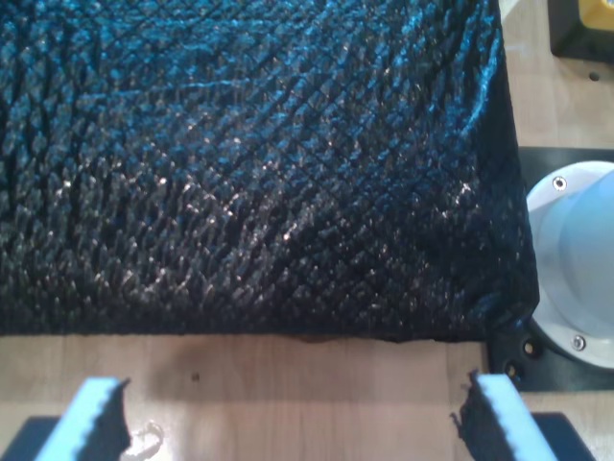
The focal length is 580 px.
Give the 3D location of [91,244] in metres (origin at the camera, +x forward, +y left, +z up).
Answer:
(0.230, 0.085, -0.004)

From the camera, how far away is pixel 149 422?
0.31 m

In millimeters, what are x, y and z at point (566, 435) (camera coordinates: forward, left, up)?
(112, -49, -38)

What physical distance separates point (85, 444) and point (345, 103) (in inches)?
7.52

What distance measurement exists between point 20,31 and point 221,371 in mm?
191

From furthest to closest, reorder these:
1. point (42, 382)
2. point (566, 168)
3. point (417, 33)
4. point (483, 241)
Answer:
point (566, 168) → point (42, 382) → point (417, 33) → point (483, 241)

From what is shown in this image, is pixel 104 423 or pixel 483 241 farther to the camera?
pixel 483 241

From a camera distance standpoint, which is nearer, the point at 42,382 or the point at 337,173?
the point at 337,173

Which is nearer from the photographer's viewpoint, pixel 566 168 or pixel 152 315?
pixel 152 315

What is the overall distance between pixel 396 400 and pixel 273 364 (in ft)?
0.23

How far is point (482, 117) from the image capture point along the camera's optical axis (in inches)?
10.70

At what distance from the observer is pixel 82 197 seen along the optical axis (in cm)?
23.4

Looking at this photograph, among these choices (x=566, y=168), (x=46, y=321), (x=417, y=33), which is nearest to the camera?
(x=46, y=321)

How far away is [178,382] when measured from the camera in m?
0.32

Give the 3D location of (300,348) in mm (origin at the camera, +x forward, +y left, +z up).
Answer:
(326, 4, -63)

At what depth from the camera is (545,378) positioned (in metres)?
0.34

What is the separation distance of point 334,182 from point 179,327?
87 mm

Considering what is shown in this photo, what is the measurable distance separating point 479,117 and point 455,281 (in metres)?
0.08

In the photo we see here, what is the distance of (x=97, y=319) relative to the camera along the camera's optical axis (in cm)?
22.9

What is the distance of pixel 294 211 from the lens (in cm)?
24.1

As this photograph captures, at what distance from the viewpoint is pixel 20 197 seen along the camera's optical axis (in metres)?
0.23

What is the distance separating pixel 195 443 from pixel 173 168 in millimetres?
153

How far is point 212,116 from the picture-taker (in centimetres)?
25.1
